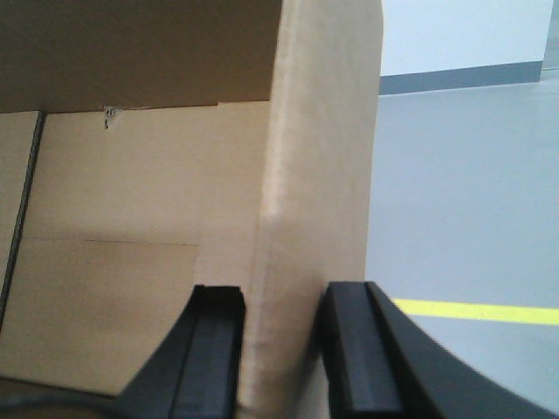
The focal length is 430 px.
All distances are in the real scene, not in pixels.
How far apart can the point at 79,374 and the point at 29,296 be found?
0.289 ft

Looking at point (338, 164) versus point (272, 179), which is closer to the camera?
point (272, 179)

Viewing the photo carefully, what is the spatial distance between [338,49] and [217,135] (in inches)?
9.92

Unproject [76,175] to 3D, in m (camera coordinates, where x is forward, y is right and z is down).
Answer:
(0.404, -0.188, -0.018)

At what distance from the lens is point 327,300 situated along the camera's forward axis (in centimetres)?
9.9

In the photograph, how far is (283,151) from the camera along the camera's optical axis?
92 mm

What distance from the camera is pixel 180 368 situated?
7.6 cm

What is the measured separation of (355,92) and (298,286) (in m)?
0.08

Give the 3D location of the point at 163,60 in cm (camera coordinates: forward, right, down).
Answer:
(30.7, -8.2, -9.5)

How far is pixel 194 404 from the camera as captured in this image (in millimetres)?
70

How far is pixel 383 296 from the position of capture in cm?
9.8

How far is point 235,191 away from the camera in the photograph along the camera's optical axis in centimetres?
34.8

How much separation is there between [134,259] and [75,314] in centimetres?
6.8

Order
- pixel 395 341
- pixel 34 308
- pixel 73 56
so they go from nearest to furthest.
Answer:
pixel 395 341, pixel 73 56, pixel 34 308

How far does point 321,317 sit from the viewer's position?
0.335 feet

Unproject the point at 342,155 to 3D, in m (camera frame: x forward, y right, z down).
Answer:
(0.138, 0.020, -0.013)

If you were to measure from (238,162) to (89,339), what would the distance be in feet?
0.61

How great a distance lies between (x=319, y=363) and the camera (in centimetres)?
11.1

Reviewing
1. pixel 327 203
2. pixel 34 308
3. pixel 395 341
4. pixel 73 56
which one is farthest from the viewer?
pixel 34 308

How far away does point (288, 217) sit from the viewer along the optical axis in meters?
0.09

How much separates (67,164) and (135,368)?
200 mm

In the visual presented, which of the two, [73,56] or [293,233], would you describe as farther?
[73,56]

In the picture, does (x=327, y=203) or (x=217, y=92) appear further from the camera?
(x=217, y=92)
